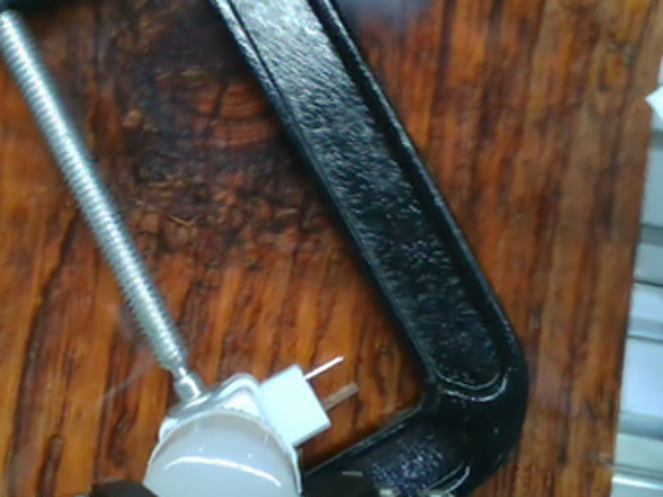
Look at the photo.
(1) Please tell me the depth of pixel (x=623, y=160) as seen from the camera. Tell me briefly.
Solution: 38.4 centimeters, roughly.
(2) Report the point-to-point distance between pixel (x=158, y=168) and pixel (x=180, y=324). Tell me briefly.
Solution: Close to 6.6 centimeters.
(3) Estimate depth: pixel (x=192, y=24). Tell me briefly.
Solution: Around 36.9 centimeters.
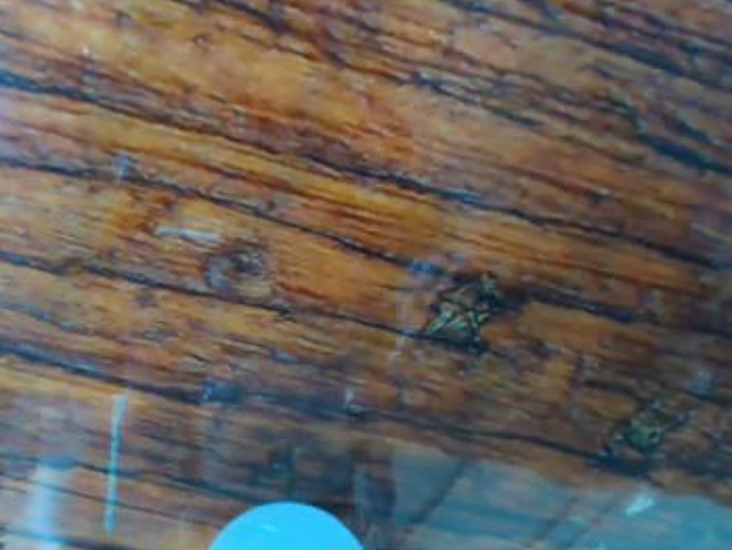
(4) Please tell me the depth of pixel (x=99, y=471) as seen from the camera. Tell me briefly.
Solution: 27.0 centimeters, roughly.
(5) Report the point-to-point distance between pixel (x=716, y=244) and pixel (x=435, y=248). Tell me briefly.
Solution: Close to 6.9 centimeters.
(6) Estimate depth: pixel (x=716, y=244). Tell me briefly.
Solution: Around 24.3 centimeters.
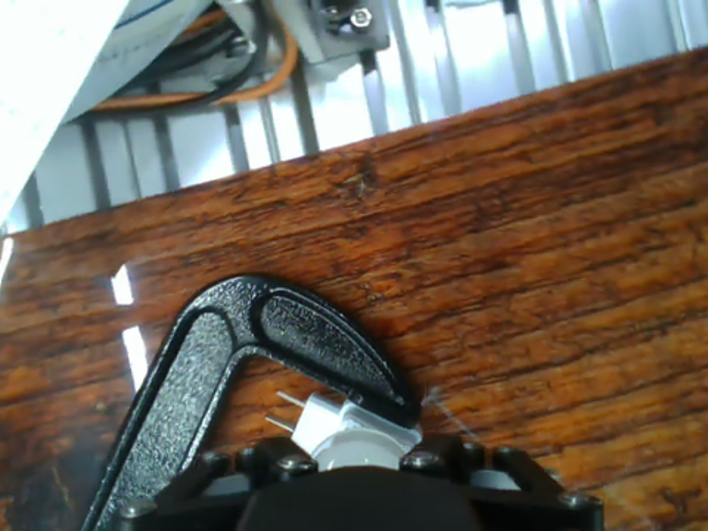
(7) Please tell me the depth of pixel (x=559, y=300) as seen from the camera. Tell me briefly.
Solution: 35.0 centimeters, roughly.
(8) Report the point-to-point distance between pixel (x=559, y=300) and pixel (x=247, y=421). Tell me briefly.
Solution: Close to 18.1 centimeters.
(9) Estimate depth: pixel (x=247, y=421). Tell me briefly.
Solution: Around 36.7 centimeters.
